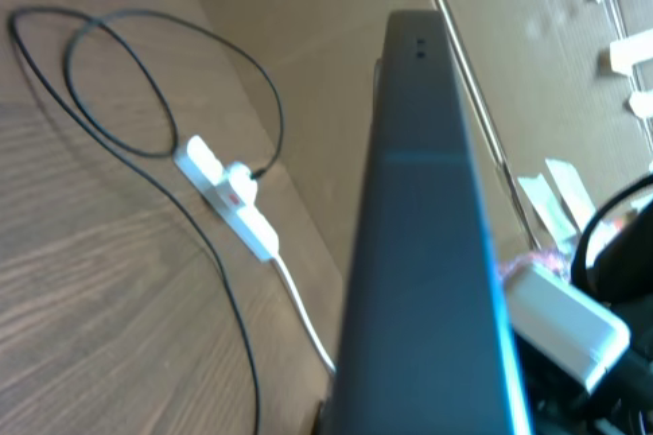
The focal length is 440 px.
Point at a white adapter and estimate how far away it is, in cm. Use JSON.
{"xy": [225, 186], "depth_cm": 58.4}
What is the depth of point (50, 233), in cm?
34.9
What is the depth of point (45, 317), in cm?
31.8
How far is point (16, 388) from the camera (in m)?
0.281
